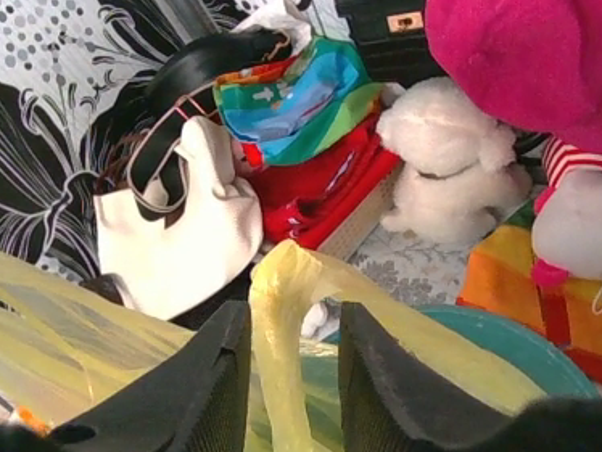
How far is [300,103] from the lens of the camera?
2.666 feet

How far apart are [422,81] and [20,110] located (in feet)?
1.713

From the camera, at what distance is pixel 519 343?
0.388 m

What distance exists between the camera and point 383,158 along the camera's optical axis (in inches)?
30.58

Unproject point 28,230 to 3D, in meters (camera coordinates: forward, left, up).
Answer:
(0.868, 0.382, -0.007)

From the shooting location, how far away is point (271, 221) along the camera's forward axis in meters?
0.774

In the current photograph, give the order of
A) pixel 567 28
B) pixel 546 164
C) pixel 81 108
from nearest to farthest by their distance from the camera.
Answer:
pixel 567 28, pixel 546 164, pixel 81 108

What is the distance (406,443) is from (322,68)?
797 mm

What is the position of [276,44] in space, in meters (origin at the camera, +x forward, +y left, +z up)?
(0.856, 0.034, 0.248)

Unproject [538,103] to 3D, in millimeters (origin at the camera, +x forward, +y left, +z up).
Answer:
(528, -200, 103)

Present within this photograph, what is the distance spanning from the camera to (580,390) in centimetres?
35.5

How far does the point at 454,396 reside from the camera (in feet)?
0.287

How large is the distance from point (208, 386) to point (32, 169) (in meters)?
0.847

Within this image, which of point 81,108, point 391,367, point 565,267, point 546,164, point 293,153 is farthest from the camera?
point 81,108

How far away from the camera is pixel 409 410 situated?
0.081 metres

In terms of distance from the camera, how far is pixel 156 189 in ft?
2.800

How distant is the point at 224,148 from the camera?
31.24 inches

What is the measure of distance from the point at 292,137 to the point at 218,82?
12.6 centimetres

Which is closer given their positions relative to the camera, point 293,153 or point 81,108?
point 293,153

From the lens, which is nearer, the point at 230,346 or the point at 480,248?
the point at 230,346

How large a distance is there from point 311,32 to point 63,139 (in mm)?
379

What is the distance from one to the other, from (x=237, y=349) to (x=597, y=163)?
2.061 feet

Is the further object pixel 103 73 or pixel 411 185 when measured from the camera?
pixel 103 73
